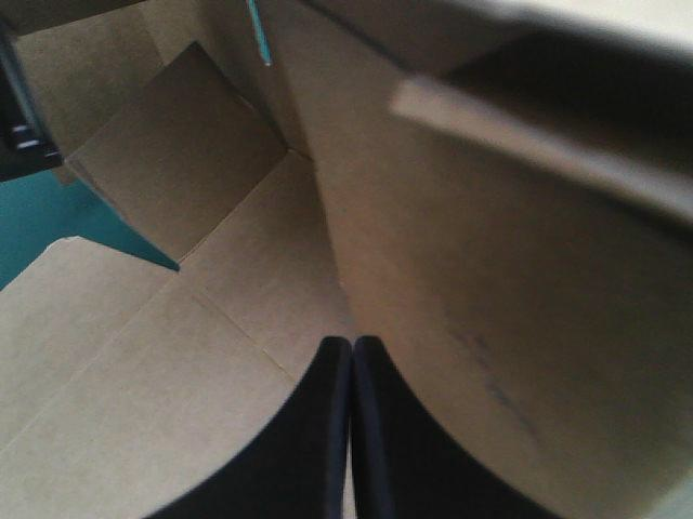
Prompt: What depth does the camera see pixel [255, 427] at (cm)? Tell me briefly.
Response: From where the picture was taken, pixel [255, 427] is about 28.1 centimeters away.

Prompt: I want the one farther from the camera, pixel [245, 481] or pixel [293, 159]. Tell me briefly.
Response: Of pixel [245, 481] and pixel [293, 159], the one sitting further away is pixel [293, 159].

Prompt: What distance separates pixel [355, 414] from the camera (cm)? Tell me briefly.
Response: Pixel [355, 414] has a depth from the camera of 9.9 centimeters.

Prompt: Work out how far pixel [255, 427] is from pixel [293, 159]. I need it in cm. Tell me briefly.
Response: The distance separating pixel [255, 427] and pixel [293, 159] is roughly 17.5 centimeters.

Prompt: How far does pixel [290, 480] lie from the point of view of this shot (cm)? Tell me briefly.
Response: The distance between the lens and pixel [290, 480] is 6.7 centimeters.

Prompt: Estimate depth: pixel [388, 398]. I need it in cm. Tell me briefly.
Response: Looking through the camera, pixel [388, 398] is about 9.1 centimeters away.

